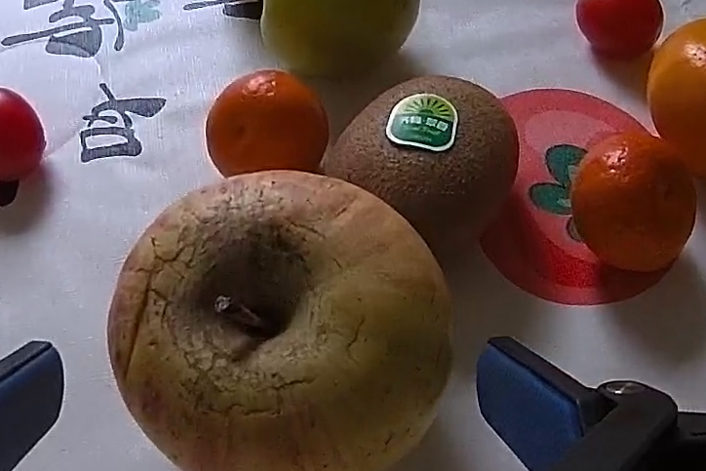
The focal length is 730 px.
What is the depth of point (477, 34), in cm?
26.9
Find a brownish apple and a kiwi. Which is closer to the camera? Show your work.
Brownish apple: pixel (279, 312), depth ≈ 14.0 cm
Kiwi: pixel (447, 193), depth ≈ 18.5 cm
Compare the depths: 14.0 < 18.5
Closer: brownish apple
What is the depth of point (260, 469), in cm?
13.2
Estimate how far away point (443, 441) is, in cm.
17.3
